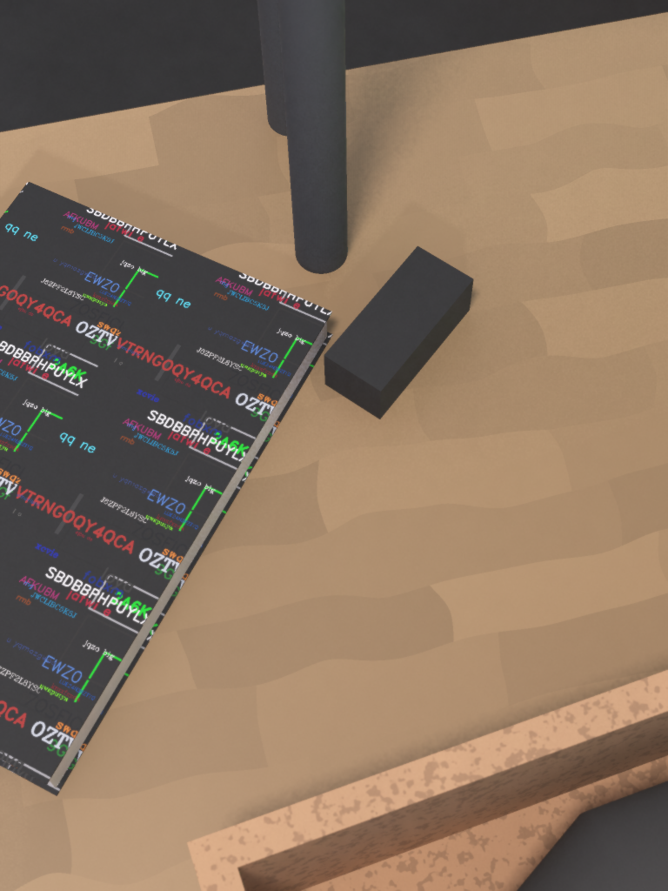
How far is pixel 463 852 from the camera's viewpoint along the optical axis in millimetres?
467

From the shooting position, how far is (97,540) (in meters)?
0.504

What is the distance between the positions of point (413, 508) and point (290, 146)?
142 millimetres

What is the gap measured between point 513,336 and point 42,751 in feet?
0.795

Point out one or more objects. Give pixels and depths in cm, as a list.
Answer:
- block (397, 331): 53.7 cm

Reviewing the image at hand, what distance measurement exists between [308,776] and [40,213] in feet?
0.827

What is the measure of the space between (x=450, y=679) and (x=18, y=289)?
0.227 m

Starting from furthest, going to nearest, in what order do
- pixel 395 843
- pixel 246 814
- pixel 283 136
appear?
1. pixel 283 136
2. pixel 246 814
3. pixel 395 843

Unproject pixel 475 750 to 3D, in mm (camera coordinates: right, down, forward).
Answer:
(41, 89, 410)

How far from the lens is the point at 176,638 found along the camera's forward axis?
50.6 cm

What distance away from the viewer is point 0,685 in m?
0.480

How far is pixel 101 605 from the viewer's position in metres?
0.493

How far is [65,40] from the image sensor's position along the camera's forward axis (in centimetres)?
151.4

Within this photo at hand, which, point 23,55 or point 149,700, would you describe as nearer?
point 149,700

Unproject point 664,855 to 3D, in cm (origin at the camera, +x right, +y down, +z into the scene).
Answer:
(9.1, 11.3, 38.5)

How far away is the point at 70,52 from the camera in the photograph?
1506mm

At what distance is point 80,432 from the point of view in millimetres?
524
